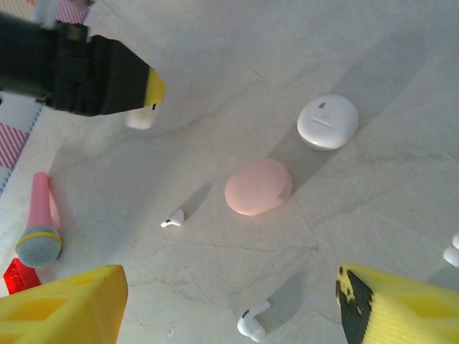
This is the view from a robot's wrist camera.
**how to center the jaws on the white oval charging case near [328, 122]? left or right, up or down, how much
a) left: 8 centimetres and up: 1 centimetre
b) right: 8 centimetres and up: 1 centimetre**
b) right: 8 centimetres and up: 1 centimetre

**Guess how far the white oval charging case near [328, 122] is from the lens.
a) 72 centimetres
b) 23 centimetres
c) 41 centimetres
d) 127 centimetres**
b) 23 centimetres

